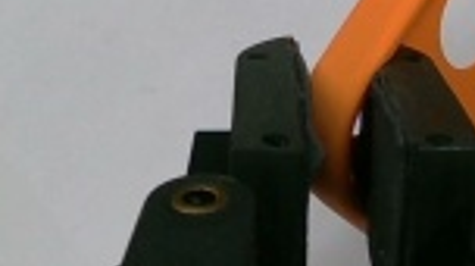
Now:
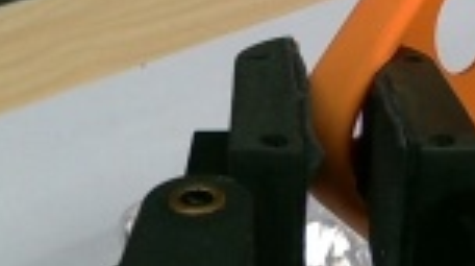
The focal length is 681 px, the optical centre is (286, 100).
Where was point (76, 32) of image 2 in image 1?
out of view
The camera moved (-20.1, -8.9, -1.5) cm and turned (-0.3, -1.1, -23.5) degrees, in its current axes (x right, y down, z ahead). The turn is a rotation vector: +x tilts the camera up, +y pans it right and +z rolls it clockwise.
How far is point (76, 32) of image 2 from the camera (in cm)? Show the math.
Same point in image 1: out of view, so can't triangulate
Estimated depth ≈ 41.8 cm
